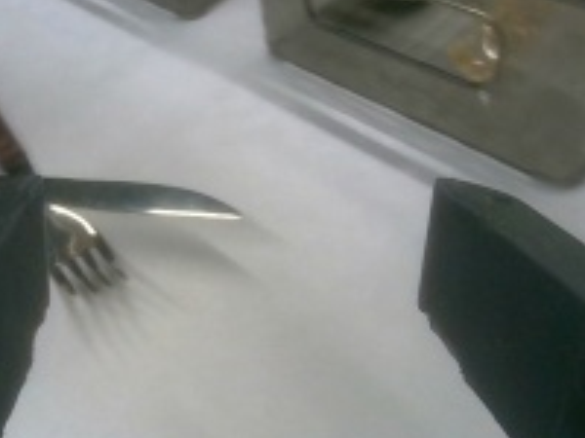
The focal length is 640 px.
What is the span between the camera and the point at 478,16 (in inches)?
8.39

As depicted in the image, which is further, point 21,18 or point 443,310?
point 21,18

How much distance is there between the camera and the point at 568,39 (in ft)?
0.653

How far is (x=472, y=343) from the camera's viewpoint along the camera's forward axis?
9.5cm

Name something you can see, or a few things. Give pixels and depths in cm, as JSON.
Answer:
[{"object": "fork tines", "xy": [86, 252], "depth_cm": 23.8}]

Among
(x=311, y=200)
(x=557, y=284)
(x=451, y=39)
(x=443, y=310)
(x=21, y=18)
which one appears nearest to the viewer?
(x=557, y=284)

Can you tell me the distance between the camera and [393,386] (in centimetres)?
20.2

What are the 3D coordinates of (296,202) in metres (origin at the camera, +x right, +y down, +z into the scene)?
(0.000, -0.006, 0.249)

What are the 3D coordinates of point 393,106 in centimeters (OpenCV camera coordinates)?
(4.0, -4.7, 27.1)

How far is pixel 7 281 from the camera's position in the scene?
75 mm

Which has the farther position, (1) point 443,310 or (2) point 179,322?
(2) point 179,322

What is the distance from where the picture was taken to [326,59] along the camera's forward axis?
280 millimetres

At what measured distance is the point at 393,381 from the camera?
203mm

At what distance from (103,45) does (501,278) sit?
0.291 meters

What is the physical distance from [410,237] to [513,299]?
151 millimetres

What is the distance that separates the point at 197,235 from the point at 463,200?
0.518ft

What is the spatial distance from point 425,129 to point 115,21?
0.185 meters

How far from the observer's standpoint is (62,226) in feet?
0.808
